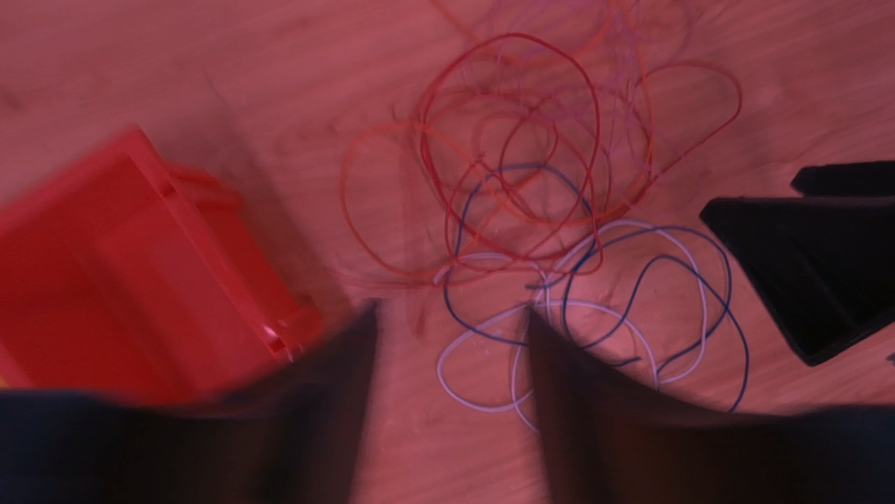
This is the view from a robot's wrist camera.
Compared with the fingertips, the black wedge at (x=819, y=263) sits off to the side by 5.5 inches to the right.
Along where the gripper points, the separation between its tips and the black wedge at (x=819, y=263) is 1.1 inches.
